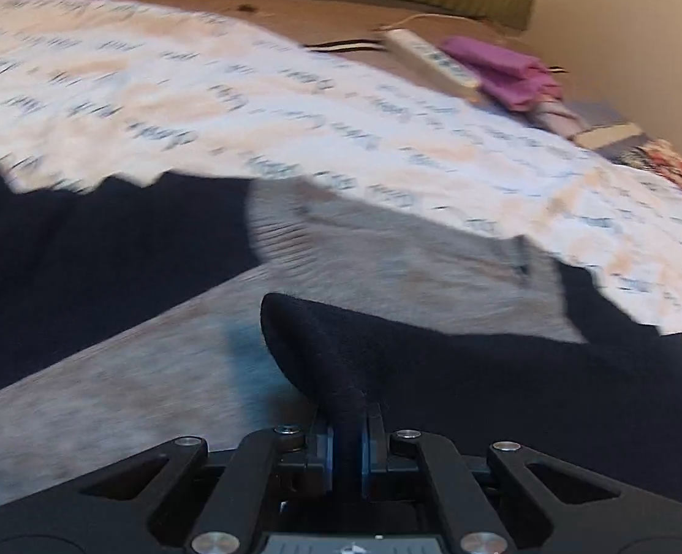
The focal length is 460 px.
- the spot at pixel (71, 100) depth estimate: 10.1 in
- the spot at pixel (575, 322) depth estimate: 10.4 in
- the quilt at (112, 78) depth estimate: 11.3 in
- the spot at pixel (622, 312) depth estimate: 11.5 in
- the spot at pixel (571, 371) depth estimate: 8.3 in
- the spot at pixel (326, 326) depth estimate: 6.7 in
